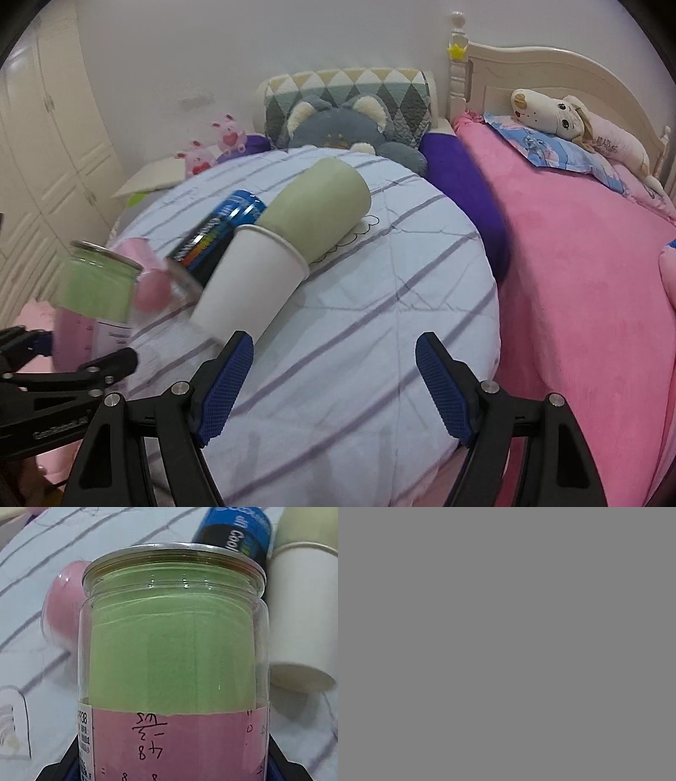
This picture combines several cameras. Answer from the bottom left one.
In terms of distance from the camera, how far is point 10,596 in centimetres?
27.5

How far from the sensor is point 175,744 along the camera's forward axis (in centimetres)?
7.0

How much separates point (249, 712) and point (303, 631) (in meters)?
0.100

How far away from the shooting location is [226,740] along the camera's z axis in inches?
2.91

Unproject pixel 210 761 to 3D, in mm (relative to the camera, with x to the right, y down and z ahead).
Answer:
(11, 32, 71)

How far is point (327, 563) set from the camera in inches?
6.50

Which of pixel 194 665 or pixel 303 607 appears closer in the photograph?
pixel 194 665

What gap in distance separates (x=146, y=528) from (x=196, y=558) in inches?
9.95

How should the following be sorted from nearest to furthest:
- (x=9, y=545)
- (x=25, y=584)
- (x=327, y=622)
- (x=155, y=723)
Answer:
(x=155, y=723)
(x=327, y=622)
(x=25, y=584)
(x=9, y=545)

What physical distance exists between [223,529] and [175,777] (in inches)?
7.21

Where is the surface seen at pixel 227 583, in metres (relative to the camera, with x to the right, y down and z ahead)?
(0.018, -0.018, 0.083)

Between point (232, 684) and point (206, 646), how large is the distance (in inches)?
0.53

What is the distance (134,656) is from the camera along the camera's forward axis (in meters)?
0.076

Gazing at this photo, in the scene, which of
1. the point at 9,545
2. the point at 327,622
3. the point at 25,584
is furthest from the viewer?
the point at 9,545

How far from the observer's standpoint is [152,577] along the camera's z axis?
0.254 ft

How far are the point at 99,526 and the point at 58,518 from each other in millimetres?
79

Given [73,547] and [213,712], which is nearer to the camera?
[213,712]

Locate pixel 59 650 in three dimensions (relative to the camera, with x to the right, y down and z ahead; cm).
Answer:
(-9.3, 0.5, 22.9)

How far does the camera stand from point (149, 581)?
77 mm

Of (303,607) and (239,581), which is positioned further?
(303,607)

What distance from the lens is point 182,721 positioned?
0.072 meters

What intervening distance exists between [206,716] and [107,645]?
33mm

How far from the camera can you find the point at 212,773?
71mm
